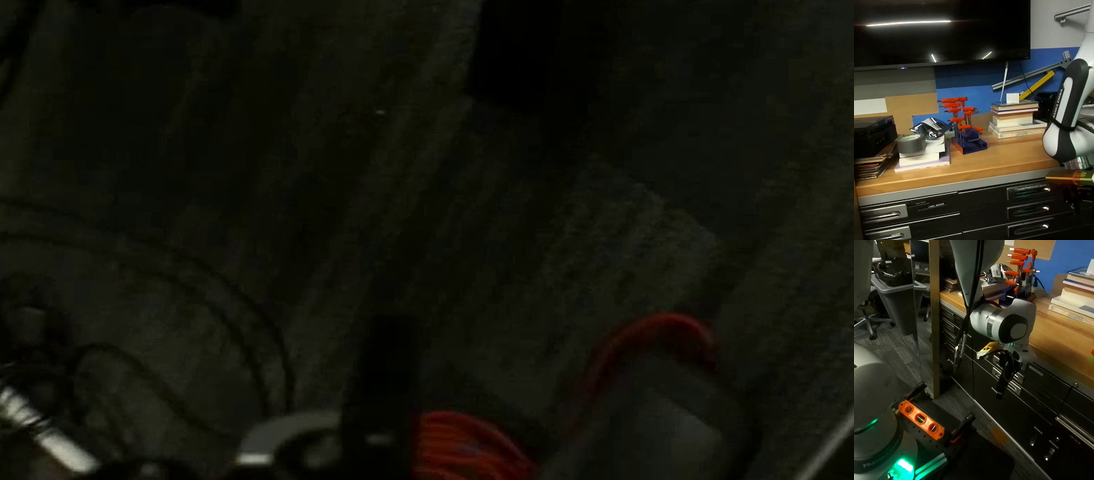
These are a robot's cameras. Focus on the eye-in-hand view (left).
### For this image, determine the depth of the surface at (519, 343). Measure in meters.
Around 1.070 m.

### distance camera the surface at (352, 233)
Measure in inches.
43.8 in or so.

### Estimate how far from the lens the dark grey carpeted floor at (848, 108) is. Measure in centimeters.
It's 86.4 cm away.

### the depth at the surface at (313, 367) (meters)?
I'd estimate 1.192 m.

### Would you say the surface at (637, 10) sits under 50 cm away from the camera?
no

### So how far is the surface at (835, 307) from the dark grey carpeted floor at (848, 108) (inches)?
That's roughly 7.4 in.

